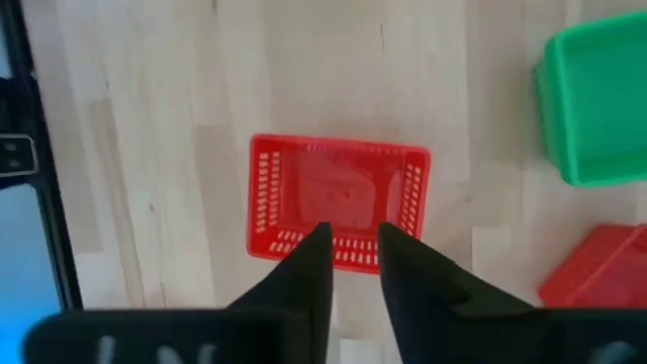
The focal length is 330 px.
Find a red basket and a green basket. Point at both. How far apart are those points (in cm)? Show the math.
Red basket: at (349, 183), depth ≈ 32.5 cm
Green basket: at (591, 69), depth ≈ 26.8 cm
Offset in the image plane ≈ 21.9 cm
Depth offset = 32.5 - 26.8 = 5.7 cm
Total distance = √(offset in the image plane² + depth offset²) = √(21.9² + 5.7²) = 22.6 cm
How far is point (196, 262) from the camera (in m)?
0.374
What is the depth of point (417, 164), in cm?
27.7
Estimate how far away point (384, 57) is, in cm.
30.6
